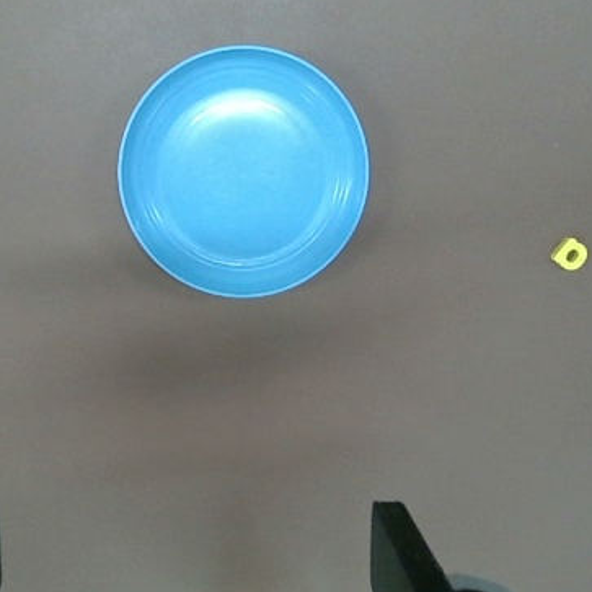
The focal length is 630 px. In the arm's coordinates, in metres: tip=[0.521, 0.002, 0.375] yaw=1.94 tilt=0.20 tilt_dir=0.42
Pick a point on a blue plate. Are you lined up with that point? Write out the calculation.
Blue plate: pixel (245, 167)
Going straight down, the gripper lands at: (208, 223)
Gap right in the image ≈ 0.030 m
Gap up in the image ≈ 0.045 m
Image right, in the arm's axes = (cos(yaw), sin(yaw)) = (cos(1.94), sin(1.94)) = (-0.361, 0.933)
Image up, in the arm's axes = (-sin(yaw), cos(yaw)) = (-0.933, -0.361)
Move = gap right * image right + gap up * image up = 0.030 * (-0.361, 0.933) + 0.045 * (-0.933, -0.361) = (-0.053, 0.012) m
Goal = tip + move = (0.521, 0.002) + (-0.053, 0.012) = (0.468, 0.014) m
Distance to move = sqrt((-0.053)^2 + 0.012^2) = 0.054 m
Lined up (within 0.02 m)? 0.054 >= 0.02, so no
